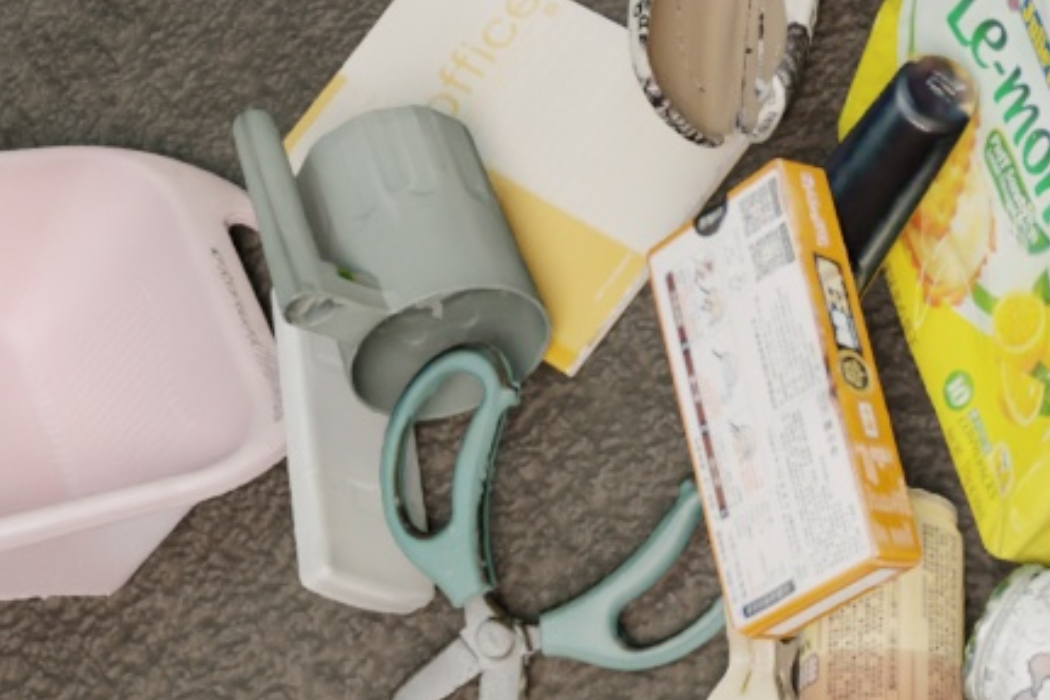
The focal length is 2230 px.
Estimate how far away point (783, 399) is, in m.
0.77
